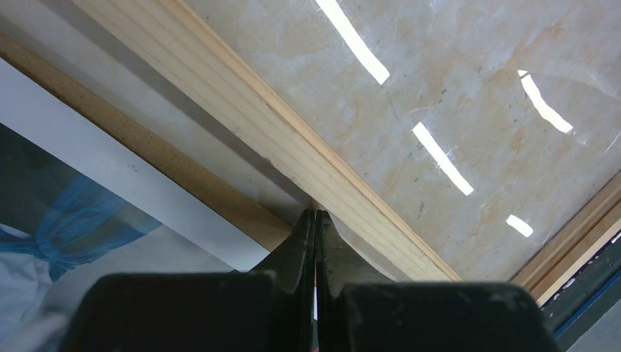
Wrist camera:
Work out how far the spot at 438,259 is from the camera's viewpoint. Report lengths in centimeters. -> 20.0
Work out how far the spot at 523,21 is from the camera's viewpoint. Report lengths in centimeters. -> 15.3
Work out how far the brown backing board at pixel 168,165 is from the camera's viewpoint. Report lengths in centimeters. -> 11.7
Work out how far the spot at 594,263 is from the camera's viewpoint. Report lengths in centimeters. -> 30.5
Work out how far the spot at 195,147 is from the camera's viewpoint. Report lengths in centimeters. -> 11.8
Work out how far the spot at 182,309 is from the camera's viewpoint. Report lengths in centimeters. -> 3.1
